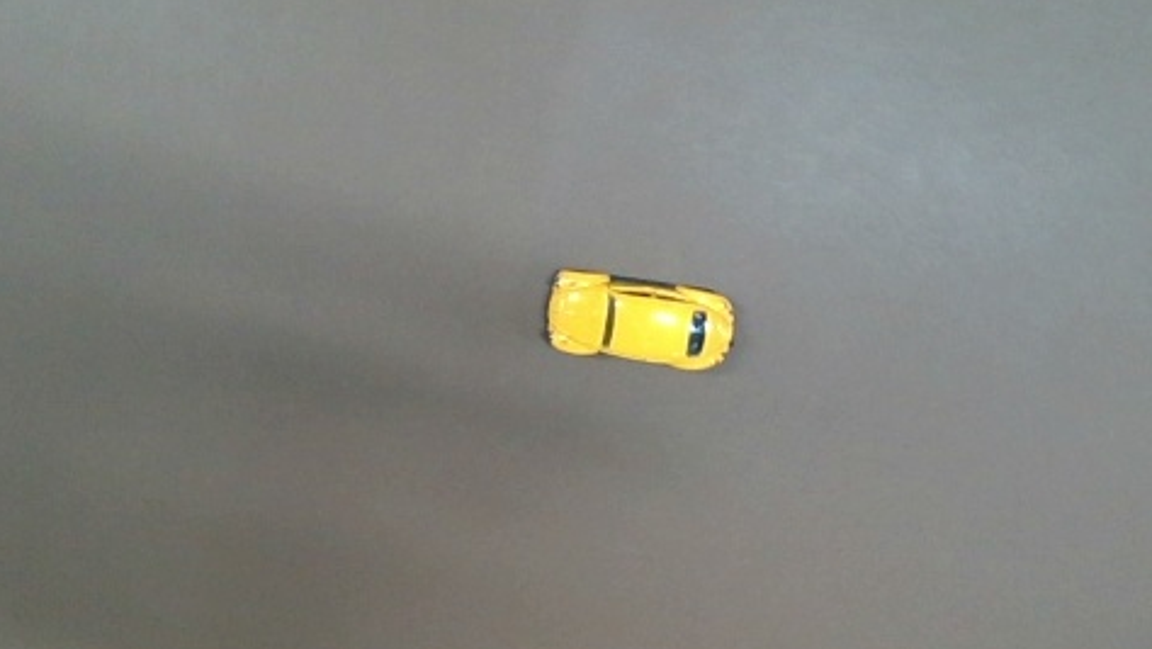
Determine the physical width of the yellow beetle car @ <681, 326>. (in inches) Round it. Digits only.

2

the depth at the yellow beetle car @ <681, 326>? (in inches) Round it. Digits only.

20

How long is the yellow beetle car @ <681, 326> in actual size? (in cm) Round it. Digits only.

10

